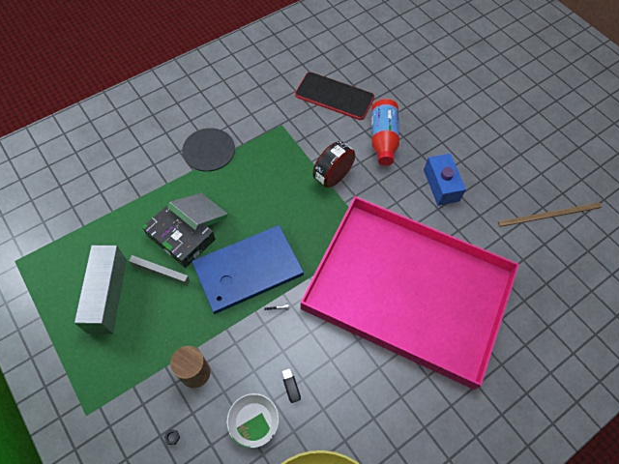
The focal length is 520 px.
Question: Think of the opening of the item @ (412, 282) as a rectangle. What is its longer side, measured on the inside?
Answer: 30cm.

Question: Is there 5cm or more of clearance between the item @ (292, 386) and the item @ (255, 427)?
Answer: No.

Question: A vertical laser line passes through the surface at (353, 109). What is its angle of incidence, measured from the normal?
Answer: 2°.

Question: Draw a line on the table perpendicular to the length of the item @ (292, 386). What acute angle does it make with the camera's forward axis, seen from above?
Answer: 71°.

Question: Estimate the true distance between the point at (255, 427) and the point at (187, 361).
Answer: 14cm.

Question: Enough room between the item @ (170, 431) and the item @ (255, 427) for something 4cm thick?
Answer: Yes.

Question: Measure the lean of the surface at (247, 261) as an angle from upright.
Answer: 90°.

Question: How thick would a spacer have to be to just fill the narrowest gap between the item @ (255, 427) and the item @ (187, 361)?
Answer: 6cm.

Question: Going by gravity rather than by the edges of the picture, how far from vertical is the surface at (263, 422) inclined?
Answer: 90°.

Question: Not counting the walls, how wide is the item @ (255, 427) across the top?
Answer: 7cm.

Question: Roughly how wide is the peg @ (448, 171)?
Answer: 2cm.

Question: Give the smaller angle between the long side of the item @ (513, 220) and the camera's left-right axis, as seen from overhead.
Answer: 12°.

